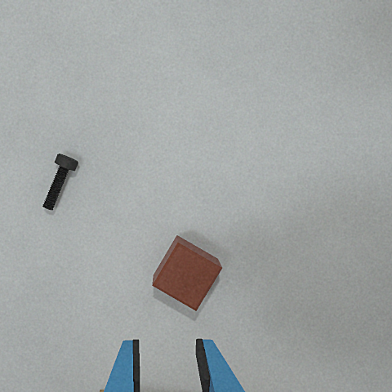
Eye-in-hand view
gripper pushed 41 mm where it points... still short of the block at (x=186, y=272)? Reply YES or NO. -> YES
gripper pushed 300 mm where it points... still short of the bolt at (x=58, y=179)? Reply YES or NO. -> NO
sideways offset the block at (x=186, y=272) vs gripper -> 0.017 m right
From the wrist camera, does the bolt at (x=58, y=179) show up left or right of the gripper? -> Left
